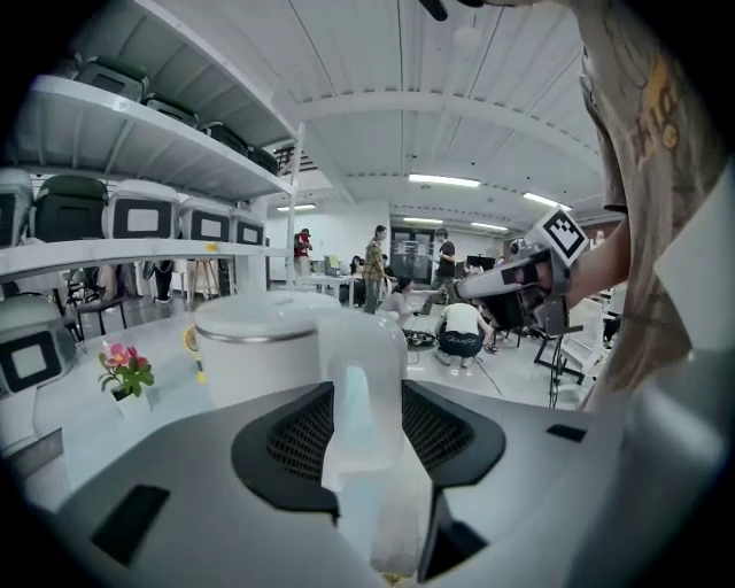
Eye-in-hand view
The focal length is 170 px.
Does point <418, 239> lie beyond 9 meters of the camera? no
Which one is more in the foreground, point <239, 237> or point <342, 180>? point <239, 237>
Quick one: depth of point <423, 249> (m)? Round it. approx. 4.9 meters
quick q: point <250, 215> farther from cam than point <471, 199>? no
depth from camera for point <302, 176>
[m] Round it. approx. 3.5 meters
